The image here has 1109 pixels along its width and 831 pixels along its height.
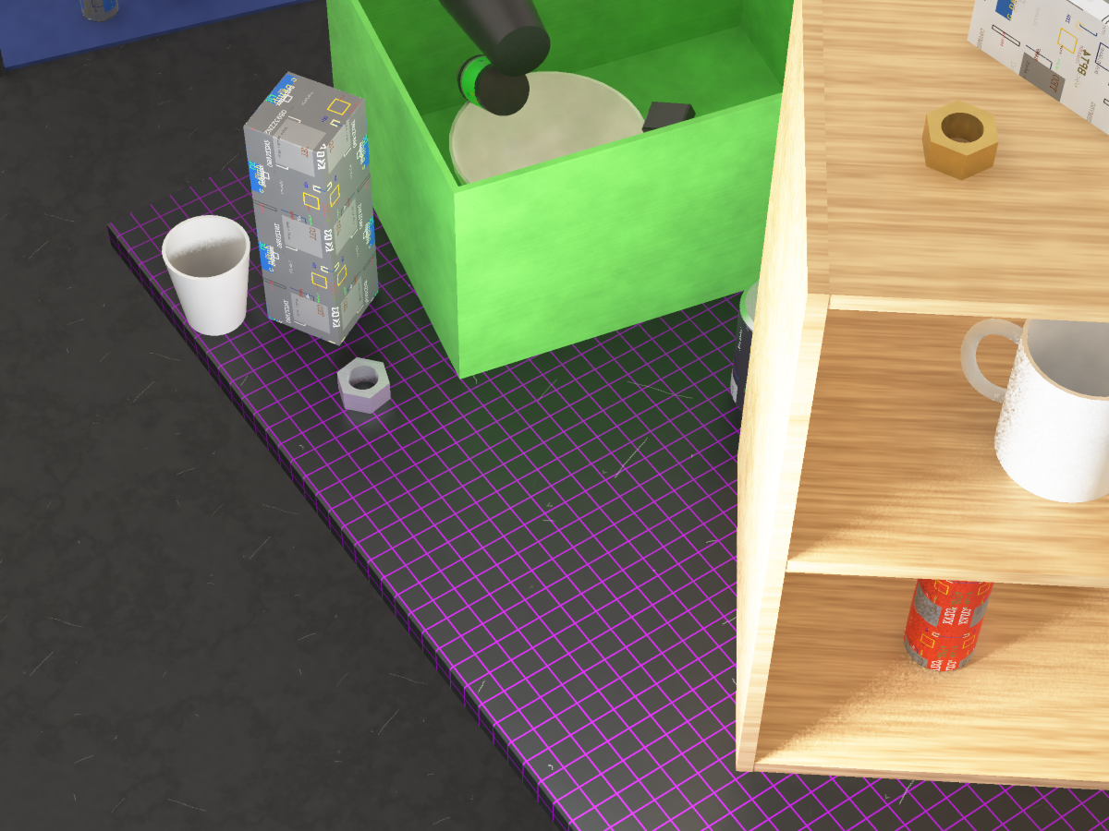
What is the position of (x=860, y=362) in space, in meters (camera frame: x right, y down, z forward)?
(0.207, -0.036, 1.575)

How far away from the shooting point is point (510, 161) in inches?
80.58

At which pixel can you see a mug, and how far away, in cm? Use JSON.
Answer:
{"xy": [1046, 415], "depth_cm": 145.0}

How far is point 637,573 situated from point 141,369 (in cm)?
137.5

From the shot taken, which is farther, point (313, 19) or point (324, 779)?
point (313, 19)

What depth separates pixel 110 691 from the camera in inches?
107.01

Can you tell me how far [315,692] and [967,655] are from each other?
1.172m

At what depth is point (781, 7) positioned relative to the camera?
2.065m

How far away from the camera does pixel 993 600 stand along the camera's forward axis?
1.766 metres

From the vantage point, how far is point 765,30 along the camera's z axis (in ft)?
6.939

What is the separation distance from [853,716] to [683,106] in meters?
0.560

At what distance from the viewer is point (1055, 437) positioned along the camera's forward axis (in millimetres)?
1459

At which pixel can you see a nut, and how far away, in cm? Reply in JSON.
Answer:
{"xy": [360, 375], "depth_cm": 189.7}

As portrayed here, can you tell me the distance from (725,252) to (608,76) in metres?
0.284

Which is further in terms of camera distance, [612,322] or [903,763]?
[612,322]

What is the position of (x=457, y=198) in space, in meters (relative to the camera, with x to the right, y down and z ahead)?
(-0.073, -0.162, 1.740)

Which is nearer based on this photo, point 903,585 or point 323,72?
point 903,585

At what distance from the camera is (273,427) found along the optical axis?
6.147ft

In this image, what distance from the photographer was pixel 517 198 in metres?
1.766
